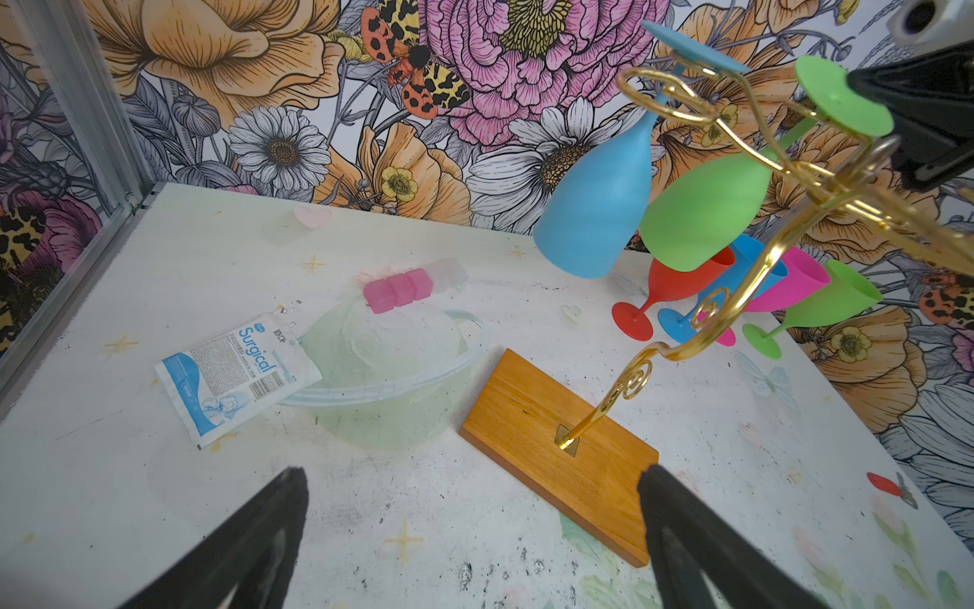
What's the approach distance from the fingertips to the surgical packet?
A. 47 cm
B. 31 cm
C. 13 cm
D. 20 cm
D

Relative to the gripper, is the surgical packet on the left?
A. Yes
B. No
A

